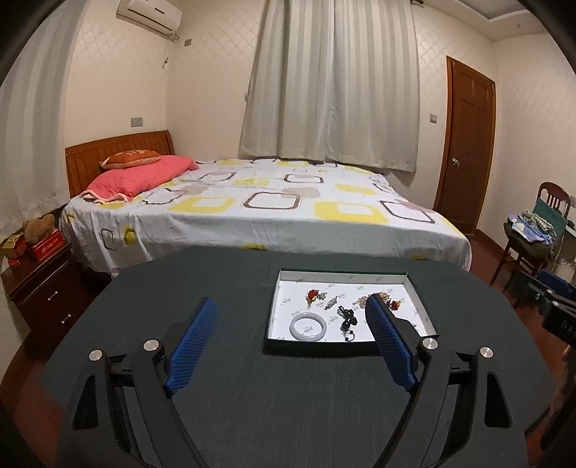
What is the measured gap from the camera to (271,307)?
16.09 inches

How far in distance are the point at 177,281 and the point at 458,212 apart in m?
2.71

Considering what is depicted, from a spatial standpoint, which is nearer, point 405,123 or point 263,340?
point 263,340

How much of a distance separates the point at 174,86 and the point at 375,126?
80.78 inches

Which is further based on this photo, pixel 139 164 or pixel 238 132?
pixel 238 132

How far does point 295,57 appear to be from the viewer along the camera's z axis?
4.687ft

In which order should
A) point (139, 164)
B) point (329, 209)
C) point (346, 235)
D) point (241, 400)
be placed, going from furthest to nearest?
point (139, 164) → point (329, 209) → point (346, 235) → point (241, 400)

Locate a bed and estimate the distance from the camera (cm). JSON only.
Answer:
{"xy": [251, 216], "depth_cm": 72.3}

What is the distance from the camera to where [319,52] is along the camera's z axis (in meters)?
1.41

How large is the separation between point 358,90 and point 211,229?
174.9cm

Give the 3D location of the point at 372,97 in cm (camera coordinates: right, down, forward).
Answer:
(72.1, -127.4, 155.6)

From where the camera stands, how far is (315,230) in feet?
2.27

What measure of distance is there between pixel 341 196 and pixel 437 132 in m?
1.71

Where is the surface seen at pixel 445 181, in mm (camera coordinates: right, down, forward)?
(1643, -625, 1863)

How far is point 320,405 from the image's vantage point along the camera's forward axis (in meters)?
0.26

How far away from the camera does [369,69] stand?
4.696ft

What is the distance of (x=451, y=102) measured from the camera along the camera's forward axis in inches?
57.88

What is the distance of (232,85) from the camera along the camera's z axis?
1665 millimetres

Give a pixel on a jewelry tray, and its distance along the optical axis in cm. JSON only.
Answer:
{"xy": [284, 287], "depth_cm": 50.3}
